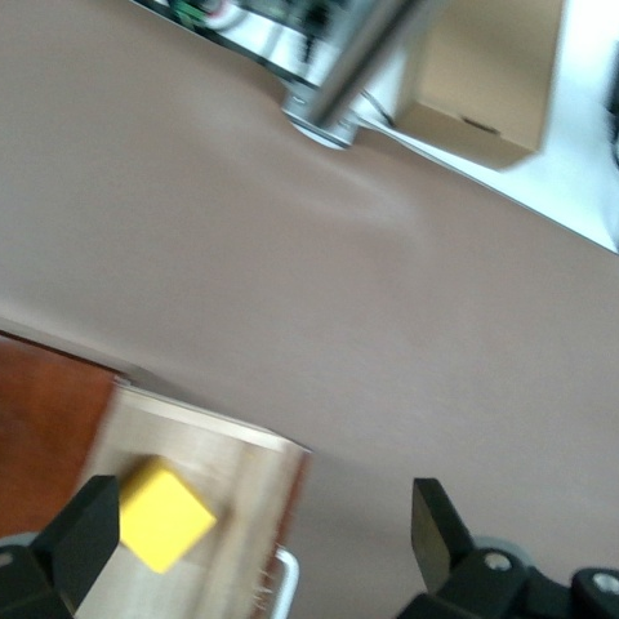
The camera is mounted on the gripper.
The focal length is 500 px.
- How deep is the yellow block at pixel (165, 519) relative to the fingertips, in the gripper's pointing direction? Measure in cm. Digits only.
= 16.0
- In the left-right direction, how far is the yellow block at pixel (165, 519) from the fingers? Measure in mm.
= 77 left
